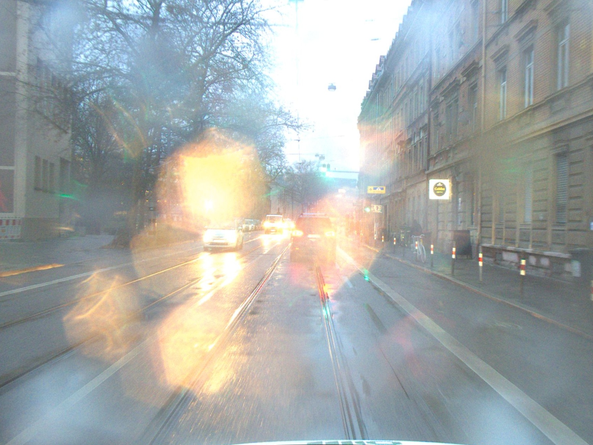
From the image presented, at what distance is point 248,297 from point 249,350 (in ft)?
15.6

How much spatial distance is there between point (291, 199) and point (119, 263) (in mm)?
6660

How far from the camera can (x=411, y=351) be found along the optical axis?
7.22 m

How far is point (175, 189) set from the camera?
6768cm

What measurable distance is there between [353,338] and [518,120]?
14379 mm

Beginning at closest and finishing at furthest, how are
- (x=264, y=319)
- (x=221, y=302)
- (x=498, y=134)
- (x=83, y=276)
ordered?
(x=264, y=319)
(x=221, y=302)
(x=83, y=276)
(x=498, y=134)

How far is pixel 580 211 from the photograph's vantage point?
49.9 feet

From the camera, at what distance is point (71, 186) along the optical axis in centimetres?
4005

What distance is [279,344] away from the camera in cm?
754

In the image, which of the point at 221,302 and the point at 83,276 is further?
the point at 83,276

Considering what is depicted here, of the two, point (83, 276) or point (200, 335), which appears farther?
point (83, 276)

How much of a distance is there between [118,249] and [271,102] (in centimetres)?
1376

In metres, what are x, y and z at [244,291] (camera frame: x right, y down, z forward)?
(-1.12, 1.42, 12.98)

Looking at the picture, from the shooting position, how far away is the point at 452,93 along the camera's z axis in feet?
95.2

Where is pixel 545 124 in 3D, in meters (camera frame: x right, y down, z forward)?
(7.44, -2.79, 17.57)

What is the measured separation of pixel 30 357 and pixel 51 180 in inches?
1218

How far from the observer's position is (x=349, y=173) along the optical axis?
4516 cm

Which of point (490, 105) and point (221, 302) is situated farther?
point (490, 105)

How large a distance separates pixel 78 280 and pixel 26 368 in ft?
29.2

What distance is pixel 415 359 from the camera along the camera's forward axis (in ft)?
22.0

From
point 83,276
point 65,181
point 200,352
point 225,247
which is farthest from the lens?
point 65,181

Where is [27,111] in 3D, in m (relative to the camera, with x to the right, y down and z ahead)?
(-11.21, -4.40, 25.52)

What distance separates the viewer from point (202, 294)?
12057 mm
